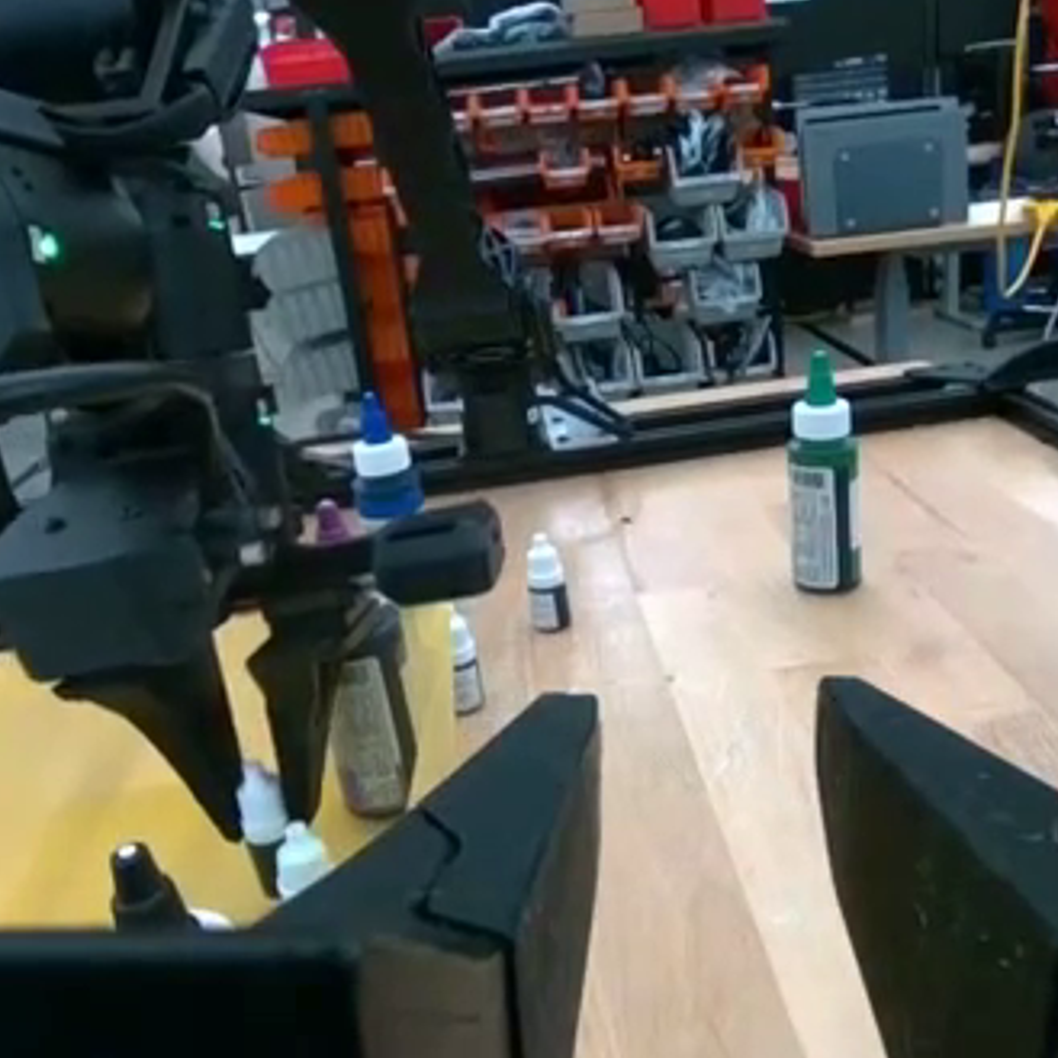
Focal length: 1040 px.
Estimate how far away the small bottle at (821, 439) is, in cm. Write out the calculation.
Actual span: about 12.3 cm
Edges: (819, 351), (827, 593)
Span in the image = sqrt((827 - 819)^2 + (593 - 351)^2) = 242 px
Distance = focal length * actual span / span in the image = 1040 * 12.3 / 242 = 52.9 cm
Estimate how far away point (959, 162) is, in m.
2.269
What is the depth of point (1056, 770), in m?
0.375
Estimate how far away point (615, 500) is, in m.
0.690
